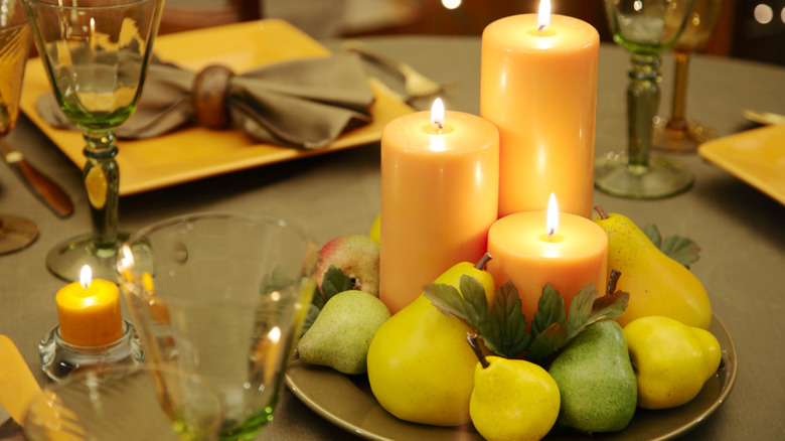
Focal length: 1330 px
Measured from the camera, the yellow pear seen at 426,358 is 73.8 cm away.
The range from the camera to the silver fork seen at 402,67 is 126.2 cm.
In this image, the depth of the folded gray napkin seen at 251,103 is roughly 110.7 cm.
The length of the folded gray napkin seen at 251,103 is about 27.8 cm.
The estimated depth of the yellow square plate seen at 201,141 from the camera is 110.6 cm.
